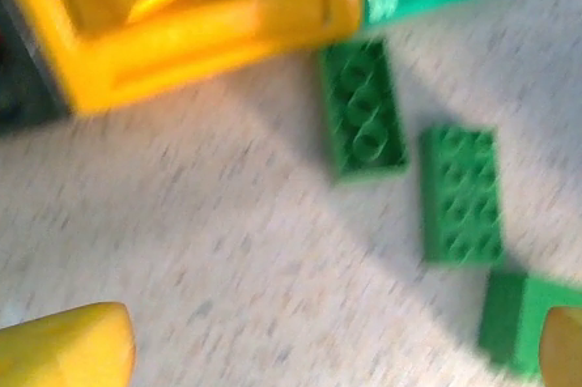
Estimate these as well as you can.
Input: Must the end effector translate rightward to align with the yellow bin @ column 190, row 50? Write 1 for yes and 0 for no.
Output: 0
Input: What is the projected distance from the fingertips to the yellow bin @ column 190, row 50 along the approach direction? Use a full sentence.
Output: The remaining forward travel before the fingers are even with the yellow bin @ column 190, row 50 is 122 mm.
